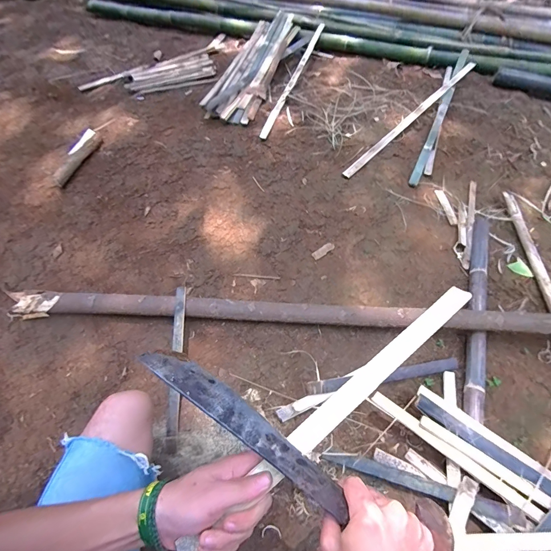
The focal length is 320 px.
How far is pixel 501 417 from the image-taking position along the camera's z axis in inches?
31.85

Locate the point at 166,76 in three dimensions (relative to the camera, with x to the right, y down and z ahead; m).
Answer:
(-0.550, -0.997, 1.621)

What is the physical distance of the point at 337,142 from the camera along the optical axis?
4.442 feet

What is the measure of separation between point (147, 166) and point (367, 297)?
3.258 ft

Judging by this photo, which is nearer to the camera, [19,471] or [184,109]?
[19,471]

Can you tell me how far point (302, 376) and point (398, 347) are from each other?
1.654ft

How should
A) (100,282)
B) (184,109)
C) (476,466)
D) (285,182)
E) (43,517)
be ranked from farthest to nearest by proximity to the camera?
(184,109)
(285,182)
(100,282)
(476,466)
(43,517)

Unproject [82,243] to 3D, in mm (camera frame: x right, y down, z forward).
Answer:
(-667, -109, 1098)

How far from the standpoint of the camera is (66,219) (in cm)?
115.5

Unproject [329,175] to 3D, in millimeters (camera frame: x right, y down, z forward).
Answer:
(210, -392, 1268)

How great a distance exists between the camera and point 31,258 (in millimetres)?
1056

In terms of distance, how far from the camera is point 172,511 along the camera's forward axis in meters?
0.299

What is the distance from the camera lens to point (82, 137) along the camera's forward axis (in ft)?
4.396

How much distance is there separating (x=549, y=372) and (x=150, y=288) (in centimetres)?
117.4

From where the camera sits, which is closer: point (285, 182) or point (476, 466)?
point (476, 466)

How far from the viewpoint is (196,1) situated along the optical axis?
203.7cm

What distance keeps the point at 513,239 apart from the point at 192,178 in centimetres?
117.1

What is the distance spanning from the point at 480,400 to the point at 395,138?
1.064 meters

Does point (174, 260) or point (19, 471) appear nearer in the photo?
point (19, 471)

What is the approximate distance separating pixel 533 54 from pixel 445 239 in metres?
1.334

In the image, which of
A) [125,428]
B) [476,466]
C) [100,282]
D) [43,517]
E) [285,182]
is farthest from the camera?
[285,182]

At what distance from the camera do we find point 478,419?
0.780 m

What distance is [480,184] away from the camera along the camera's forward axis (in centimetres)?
126.7
